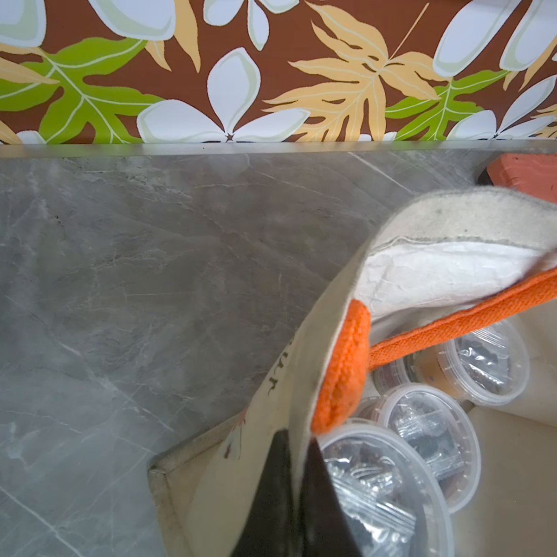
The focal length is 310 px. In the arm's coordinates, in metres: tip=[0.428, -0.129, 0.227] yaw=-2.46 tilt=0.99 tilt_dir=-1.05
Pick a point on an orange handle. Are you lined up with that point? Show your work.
Orange handle: pixel (346, 367)
Spot straight below the gripper: (237, 456)
Error right in the image ≈ 0.009 m
Error up in the image ≈ 0.019 m
Image right, in the arm's axes = (cos(yaw), sin(yaw)) = (cos(-2.46), sin(-2.46)) = (-0.777, -0.630)
Image up, in the arm's axes = (-sin(yaw), cos(yaw)) = (0.630, -0.777)
Move = error right × image right + error up × image up = 0.009 × (-0.777, -0.630) + 0.019 × (0.630, -0.777) = (0.005, -0.020) m
New position = tip + move = (0.428, -0.129) + (0.005, -0.020) = (0.433, -0.149) m
Length of the move = √(0.005² + (-0.020)²) = 0.021 m
Lined up (within 0.02 m)? 0.021 ≥ 0.02, so no
